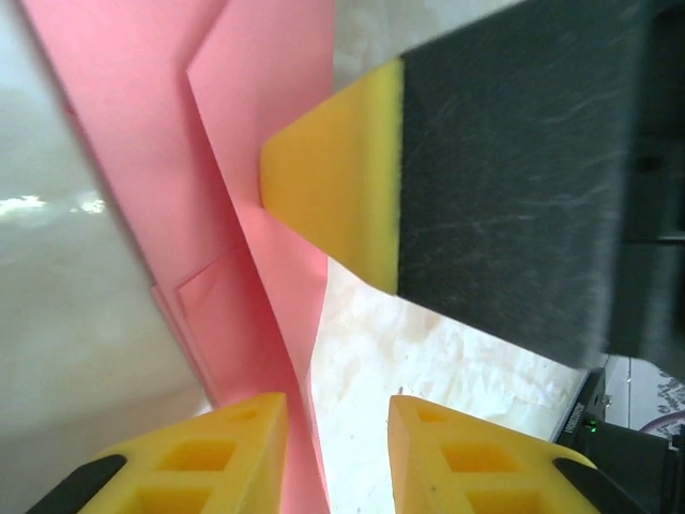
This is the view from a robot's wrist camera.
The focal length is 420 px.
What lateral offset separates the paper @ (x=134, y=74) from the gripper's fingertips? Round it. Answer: Probably 0.04 metres to the left.
